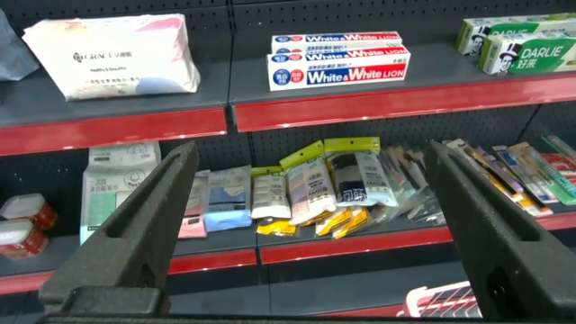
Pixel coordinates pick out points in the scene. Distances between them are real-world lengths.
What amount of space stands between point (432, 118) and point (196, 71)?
2.280 feet

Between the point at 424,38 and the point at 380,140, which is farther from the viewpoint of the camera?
the point at 380,140

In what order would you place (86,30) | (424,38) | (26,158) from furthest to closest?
(26,158) > (424,38) > (86,30)

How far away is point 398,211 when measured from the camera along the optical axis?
72.4cm

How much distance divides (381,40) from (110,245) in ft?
1.62

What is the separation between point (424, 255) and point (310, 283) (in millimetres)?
431

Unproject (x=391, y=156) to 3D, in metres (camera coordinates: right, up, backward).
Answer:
(0.314, 0.022, -0.859)

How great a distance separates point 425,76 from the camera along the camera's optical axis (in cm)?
46.1

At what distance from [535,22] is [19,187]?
1285mm

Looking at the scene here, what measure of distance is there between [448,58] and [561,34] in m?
0.15

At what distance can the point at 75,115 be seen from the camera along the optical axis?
17.20 inches

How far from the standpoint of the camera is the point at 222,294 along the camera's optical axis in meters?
1.03

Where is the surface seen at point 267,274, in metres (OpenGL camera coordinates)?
(-0.054, -0.399, -1.078)

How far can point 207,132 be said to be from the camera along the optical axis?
1.467 ft

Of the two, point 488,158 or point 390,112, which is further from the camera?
point 488,158

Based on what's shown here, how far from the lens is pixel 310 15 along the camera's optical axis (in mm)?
648

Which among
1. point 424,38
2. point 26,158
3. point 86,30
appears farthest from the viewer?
point 26,158

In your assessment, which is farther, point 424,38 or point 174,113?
point 424,38

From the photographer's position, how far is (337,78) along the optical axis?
44.9 centimetres

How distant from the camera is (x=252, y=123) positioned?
444 mm

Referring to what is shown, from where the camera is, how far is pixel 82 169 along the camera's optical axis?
33.89 inches

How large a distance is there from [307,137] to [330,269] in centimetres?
51.8

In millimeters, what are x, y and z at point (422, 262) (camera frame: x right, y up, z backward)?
(506, -357, -1081)
